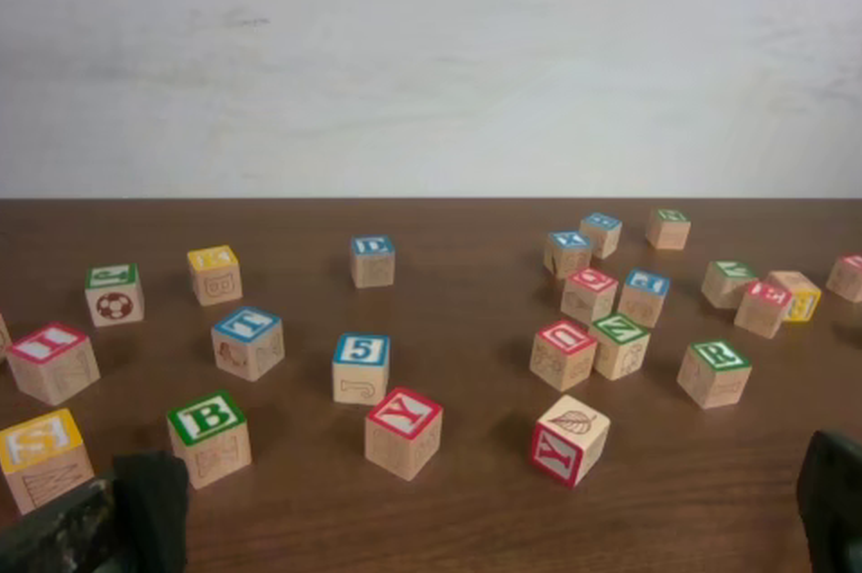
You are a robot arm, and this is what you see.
Q1. If the goal is alignment with the yellow-faced cube near (x=215, y=271), is the correct sideways move for the gripper right or left?
A1. Left

Q2. So, the green-lettered cube near (x=208, y=424) or the blue-lettered cube near (x=247, y=334), which would you say is farther from the gripper's fingertips?
A2. The blue-lettered cube

Q3. Answer farther or closer: relative to the camera, which way must the green-lettered cube near (x=208, y=424) move to reach the yellow-faced cube near (x=215, y=271)?
A3. Farther

Q4. Looking at the picture, is the green-lettered cube near (x=208, y=424) down or up from the yellow-faced cube near (x=215, y=271)? Just say which.
A4. Down

